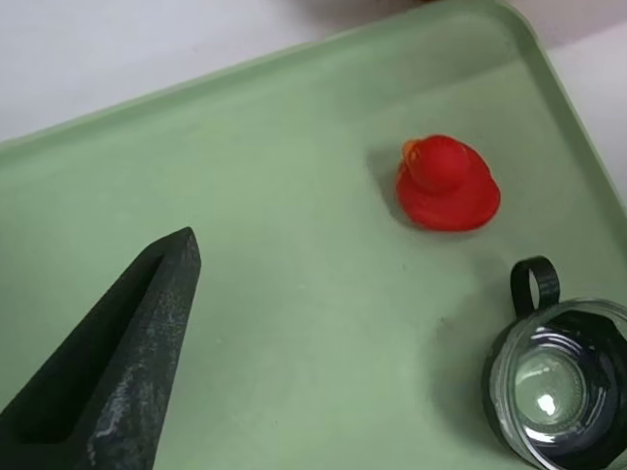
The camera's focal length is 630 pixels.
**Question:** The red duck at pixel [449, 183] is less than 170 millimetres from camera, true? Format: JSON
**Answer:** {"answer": false}

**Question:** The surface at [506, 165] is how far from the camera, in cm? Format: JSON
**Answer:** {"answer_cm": 31.9}

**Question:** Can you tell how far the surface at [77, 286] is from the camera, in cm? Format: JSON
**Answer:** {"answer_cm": 29.2}

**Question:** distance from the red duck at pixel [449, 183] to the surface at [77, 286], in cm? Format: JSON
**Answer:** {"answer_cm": 17.3}

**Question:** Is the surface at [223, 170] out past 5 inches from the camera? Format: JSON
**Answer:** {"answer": true}

